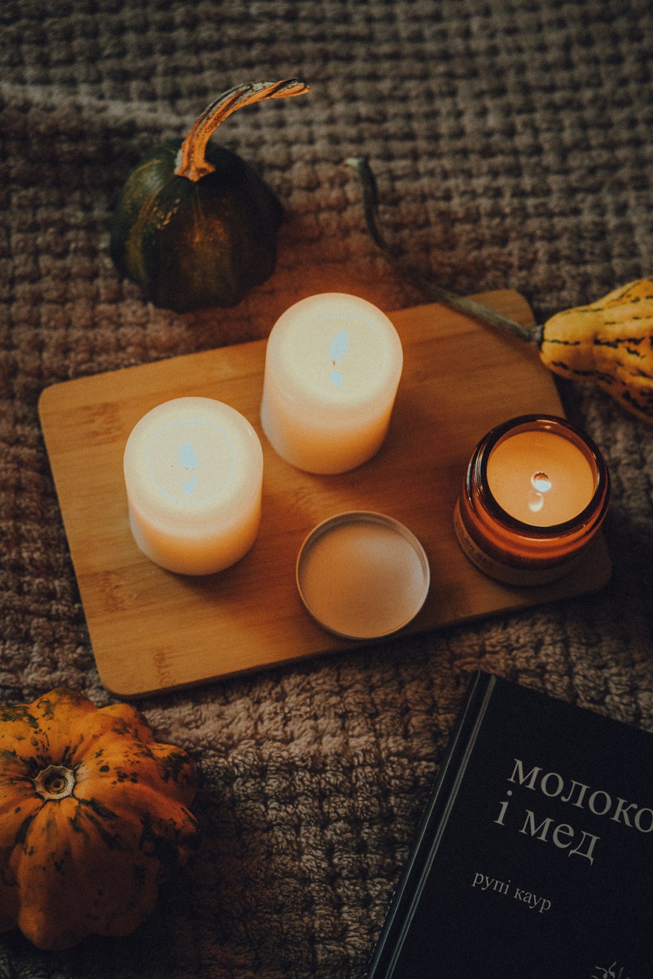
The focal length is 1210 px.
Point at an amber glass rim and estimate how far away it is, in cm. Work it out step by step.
Pixel: (544, 425)
Opposite edges: (470, 460), (609, 493)
Apparent span = sqrt((609 - 470)^2 + (493 - 460)^2) = 143 px
Physical span: about 6.9 cm
Depth = focal length * physical span / apparent span = 1210 * 6.9 / 143 = 58.4 cm
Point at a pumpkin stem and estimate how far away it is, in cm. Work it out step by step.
Pixel: (417, 276)
Opposite edges: (345, 160), (539, 344)
Apparent span = sqrt((539 - 345)^2 + (344 - 160)^2) = 267 px
Physical span: about 14.9 cm
Depth = focal length * physical span / apparent span = 1210 * 14.9 / 267 = 67.5 cm
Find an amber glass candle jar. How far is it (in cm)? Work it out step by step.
Pixel: (531, 500)
Opposite edges: (499, 581), (564, 418)
Apparent span = sqrt((564 - 499)^2 + (581 - 418)^2) = 175 px
Physical span: about 8.9 cm
Depth = focal length * physical span / apparent span = 1210 * 8.9 / 175 = 61.5 cm
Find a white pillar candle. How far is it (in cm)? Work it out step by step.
Pixel: (329, 383)
Opposite edges: (315, 471), (343, 293)
Apparent span = sqrt((343 - 315)^2 + (471 - 293)^2) = 180 px
Physical span: about 9.1 cm
Depth = focal length * physical span / apparent span = 1210 * 9.1 / 180 = 61.2 cm
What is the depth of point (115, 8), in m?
0.731
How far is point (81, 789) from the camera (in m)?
0.552
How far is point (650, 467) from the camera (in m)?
0.676
